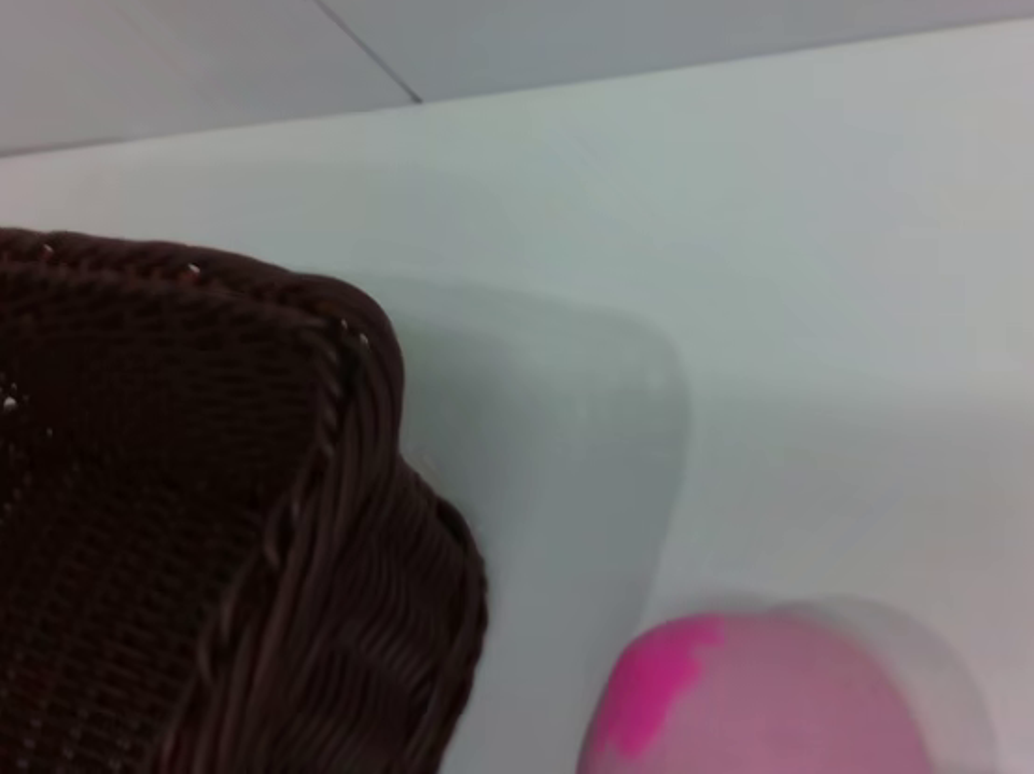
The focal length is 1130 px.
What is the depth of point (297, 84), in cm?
43.0
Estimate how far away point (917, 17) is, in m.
0.309
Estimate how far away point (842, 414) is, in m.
0.268
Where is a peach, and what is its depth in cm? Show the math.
Pixel: (790, 700)
Edge pixels: (605, 693), (898, 693)
Size in pixels = 898 - 605 = 293 px
Physical size ≈ 5.7 cm
Depth = focal length · physical size / size in pixels = 1130 · 5.7 / 293 = 22.0 cm
